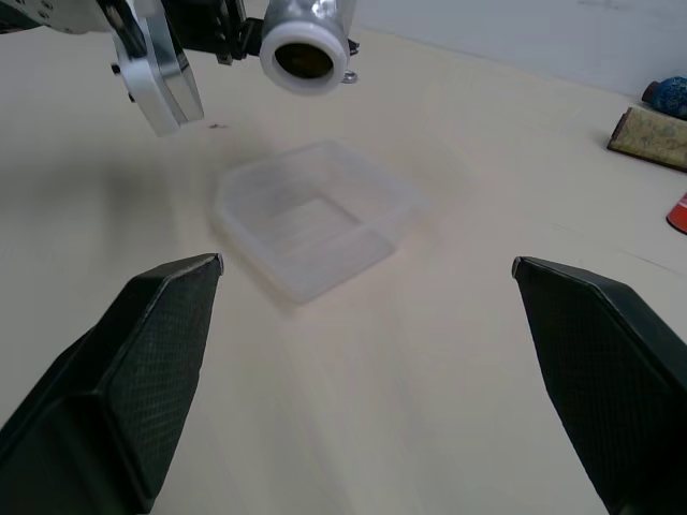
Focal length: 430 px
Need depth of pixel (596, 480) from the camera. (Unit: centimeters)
6.9
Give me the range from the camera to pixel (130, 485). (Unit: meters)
0.062
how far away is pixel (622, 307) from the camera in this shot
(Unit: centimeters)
6.8
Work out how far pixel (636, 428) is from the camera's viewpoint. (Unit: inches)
2.4
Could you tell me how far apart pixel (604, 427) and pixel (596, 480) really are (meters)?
0.009
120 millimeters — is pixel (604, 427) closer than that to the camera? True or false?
true
